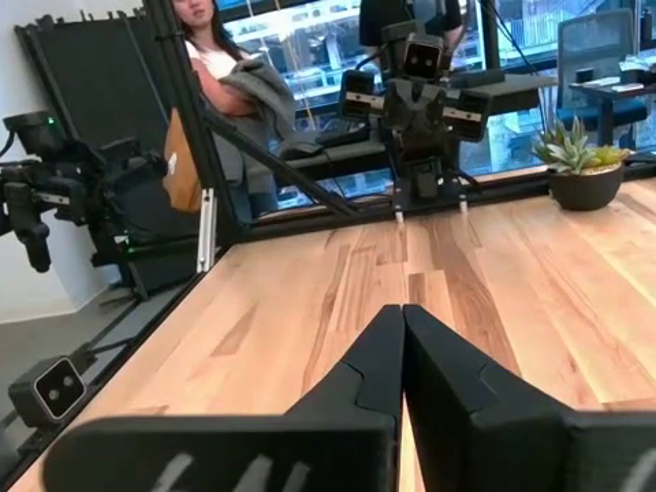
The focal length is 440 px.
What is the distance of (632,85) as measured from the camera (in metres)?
2.116

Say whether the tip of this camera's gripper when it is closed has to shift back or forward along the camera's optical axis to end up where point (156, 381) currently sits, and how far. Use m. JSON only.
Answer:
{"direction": "forward", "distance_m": 0.345}

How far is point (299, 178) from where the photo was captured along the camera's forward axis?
0.757m

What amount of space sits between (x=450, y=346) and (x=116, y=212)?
88.8cm

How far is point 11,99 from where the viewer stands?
273.2 centimetres

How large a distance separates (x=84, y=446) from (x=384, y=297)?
1.585 ft

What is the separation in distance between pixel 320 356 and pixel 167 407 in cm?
14.4

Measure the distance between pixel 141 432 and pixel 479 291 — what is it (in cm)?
47.2

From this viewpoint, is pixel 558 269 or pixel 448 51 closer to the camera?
pixel 558 269

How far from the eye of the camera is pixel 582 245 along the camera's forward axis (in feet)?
1.689

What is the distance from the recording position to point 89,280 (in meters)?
3.032

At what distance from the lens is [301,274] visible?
24.52 inches

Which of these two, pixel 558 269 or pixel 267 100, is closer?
pixel 558 269

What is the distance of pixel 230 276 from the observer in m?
0.678

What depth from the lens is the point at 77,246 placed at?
9.770 ft

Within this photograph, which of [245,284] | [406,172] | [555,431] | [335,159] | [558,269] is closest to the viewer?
[555,431]

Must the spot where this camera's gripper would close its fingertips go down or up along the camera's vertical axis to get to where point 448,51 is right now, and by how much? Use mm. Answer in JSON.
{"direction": "up", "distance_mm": 265}

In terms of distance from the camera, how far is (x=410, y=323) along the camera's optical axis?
0.299 ft

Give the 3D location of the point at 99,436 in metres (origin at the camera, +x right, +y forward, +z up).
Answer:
(-0.018, 0.036, -0.015)

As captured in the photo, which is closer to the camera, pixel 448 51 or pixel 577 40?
pixel 448 51

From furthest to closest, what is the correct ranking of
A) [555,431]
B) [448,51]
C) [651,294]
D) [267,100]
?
1. [267,100]
2. [448,51]
3. [651,294]
4. [555,431]

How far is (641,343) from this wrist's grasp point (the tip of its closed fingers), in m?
0.334

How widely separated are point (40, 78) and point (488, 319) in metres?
3.273

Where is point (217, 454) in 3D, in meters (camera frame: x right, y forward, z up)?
(-0.009, 0.036, -0.017)

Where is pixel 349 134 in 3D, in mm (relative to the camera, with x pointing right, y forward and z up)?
(59, 1192, 300)

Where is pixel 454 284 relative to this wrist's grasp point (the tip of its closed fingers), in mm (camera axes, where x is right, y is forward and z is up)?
(126, 391, -26)

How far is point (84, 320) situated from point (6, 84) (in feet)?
4.759
